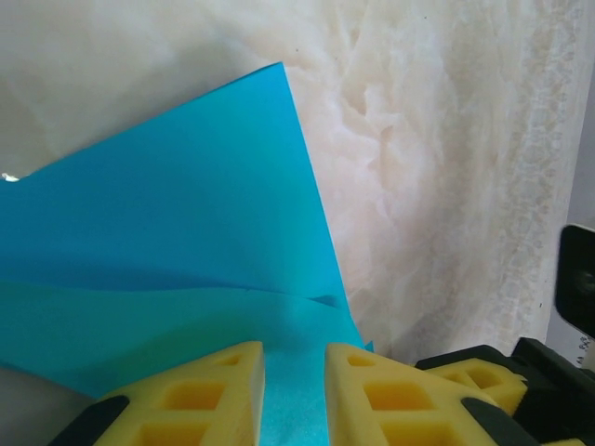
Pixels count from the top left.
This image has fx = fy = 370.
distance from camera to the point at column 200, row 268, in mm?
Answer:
79 millimetres
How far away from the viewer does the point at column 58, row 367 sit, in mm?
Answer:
62 millimetres
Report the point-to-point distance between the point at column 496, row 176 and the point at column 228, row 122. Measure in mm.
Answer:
215 millimetres
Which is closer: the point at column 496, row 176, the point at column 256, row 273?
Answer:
The point at column 256, row 273
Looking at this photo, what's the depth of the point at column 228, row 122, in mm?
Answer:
78 millimetres
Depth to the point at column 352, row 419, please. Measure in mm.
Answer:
59 millimetres
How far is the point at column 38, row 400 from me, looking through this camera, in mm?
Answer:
62 millimetres
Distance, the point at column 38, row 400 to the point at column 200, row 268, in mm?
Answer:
36 millimetres
